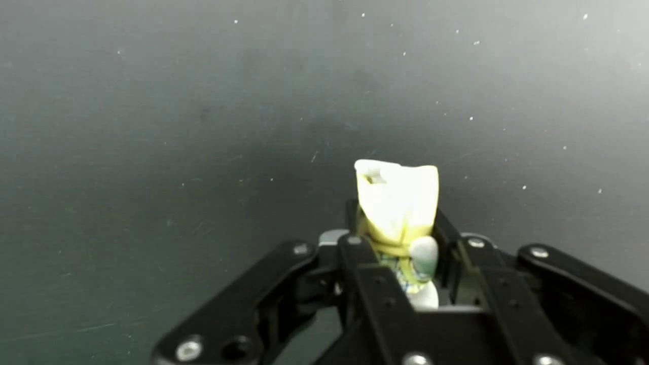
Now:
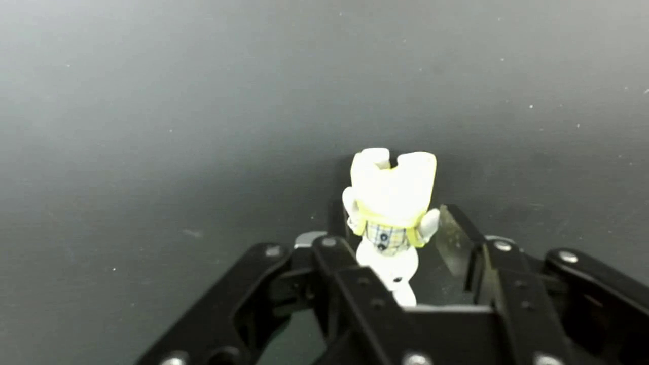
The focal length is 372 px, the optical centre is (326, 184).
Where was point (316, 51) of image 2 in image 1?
out of view
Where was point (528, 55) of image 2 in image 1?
out of view
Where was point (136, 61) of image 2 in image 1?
out of view
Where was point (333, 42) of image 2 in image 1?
out of view
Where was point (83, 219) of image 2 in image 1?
out of view
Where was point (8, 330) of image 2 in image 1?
out of view
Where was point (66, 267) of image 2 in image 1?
out of view
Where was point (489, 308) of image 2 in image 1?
on the gripper
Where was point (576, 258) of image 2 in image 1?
on the gripper
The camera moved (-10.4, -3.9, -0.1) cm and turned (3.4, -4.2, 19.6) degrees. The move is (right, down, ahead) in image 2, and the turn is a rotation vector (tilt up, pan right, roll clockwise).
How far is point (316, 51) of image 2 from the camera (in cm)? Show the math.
Same point in image 1: out of view, so can't triangulate
Depth ≈ 18.4 cm
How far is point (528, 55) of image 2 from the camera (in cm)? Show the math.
Same point in image 1: out of view, so can't triangulate
Depth ≈ 18.8 cm
